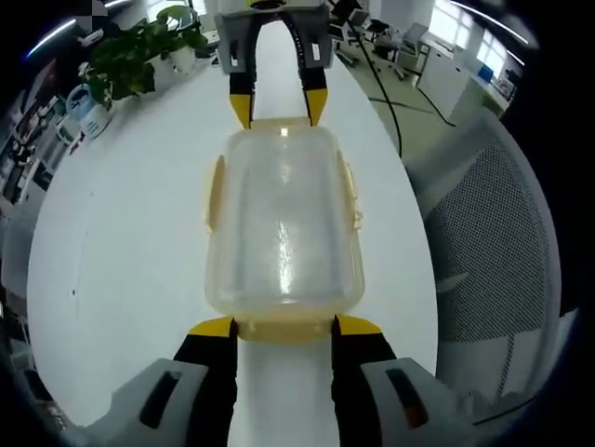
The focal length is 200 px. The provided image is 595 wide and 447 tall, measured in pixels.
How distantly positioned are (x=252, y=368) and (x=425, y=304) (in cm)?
20.7

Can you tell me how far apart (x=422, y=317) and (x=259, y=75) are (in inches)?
22.05

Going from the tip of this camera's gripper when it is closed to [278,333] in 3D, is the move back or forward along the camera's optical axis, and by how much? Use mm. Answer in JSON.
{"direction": "back", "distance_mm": 20}

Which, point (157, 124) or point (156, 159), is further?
point (157, 124)

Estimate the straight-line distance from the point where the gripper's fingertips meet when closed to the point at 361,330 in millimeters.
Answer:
54

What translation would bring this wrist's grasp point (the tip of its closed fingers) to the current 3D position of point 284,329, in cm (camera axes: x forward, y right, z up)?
(-2.0, -0.2, -1.0)

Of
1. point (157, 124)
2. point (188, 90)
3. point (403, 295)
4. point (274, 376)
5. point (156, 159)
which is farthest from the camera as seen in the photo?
point (188, 90)

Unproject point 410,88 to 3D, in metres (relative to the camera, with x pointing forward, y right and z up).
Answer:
(1.788, 1.577, 1.833)

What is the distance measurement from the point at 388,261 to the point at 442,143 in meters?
0.185

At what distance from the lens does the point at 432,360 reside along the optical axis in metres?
0.150

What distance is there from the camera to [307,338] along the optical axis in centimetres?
10.4

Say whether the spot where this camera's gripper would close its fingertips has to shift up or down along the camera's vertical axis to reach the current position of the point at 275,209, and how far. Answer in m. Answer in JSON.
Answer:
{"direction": "up", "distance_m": 0.064}

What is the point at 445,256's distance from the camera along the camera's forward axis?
21.0 centimetres

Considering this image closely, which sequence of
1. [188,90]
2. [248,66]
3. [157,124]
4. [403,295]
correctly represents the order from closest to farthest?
[248,66] → [403,295] → [157,124] → [188,90]

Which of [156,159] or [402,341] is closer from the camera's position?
[402,341]

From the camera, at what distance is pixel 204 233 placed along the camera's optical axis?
0.722ft

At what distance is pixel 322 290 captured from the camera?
160mm

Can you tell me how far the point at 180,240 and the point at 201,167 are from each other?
4.47 inches

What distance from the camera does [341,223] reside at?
0.581ft

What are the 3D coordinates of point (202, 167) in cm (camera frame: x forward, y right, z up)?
(26.0, -13.3, 8.6)

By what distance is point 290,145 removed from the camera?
0.621 feet

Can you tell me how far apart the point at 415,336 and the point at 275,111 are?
0.396 metres

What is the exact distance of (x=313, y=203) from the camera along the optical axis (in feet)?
0.586

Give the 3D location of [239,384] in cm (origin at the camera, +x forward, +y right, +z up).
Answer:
(15.2, -5.6, -16.7)

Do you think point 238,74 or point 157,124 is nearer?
point 238,74

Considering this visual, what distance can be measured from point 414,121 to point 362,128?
1.824 metres

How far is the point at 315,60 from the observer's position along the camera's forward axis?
126 millimetres
